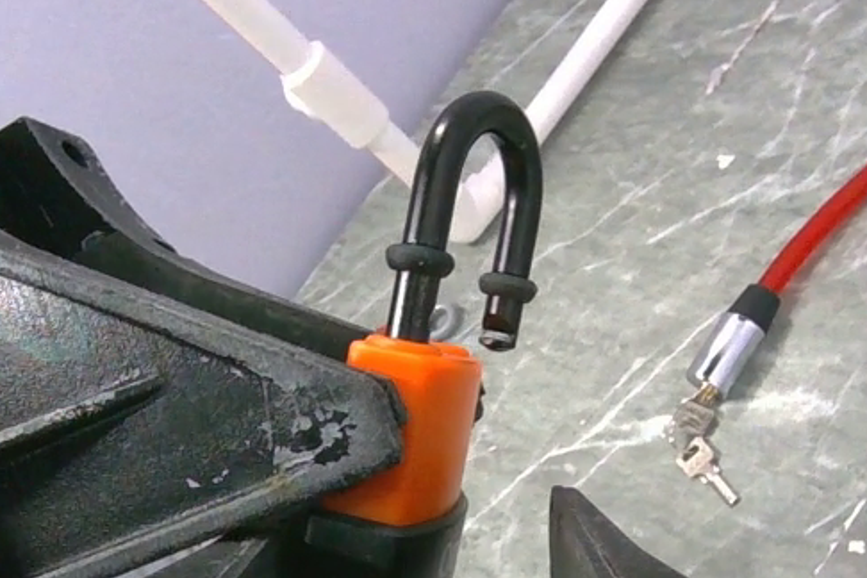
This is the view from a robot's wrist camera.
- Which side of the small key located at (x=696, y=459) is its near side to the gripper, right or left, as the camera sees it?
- left
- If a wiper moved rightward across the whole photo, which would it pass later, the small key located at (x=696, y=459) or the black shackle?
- the small key
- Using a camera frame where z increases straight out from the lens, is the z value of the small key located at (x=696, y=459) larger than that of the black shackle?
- yes
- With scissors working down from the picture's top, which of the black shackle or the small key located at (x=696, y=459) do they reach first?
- the black shackle
